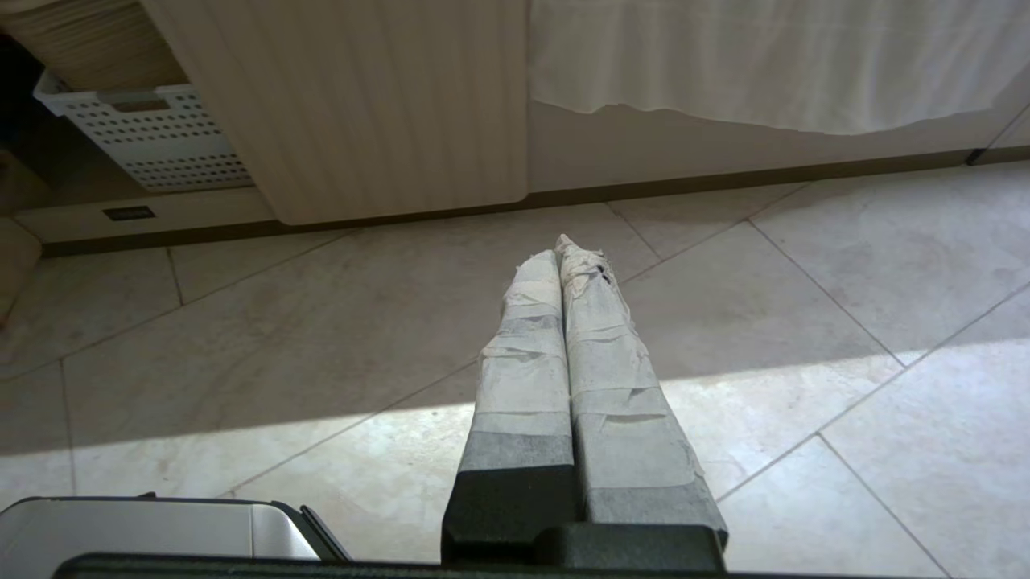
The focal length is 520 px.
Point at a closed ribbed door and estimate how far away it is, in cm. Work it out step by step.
Location: (363, 104)
Endpoints: (210, 112), (526, 112)
Apparent size = 526 − 210 = 316 px
True size ≈ 41.8 cm
Distance = focal length × true size ÷ apparent size = 520 × 41.8 ÷ 316 = 68.8 cm
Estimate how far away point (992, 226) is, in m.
0.908
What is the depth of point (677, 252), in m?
0.881
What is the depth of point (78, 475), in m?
0.713
